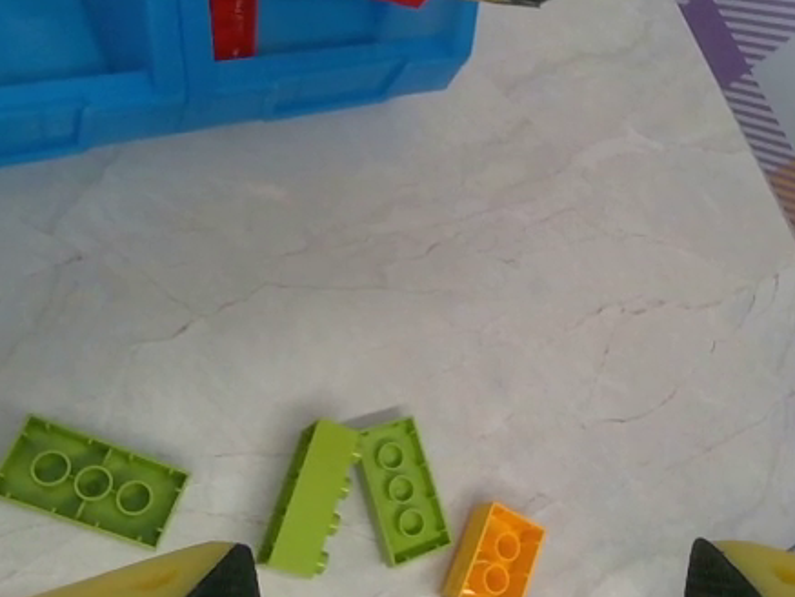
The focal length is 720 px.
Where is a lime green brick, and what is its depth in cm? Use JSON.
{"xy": [304, 517], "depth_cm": 29.1}
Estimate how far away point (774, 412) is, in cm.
47.7
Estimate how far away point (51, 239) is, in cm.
31.1
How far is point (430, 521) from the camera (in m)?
0.339
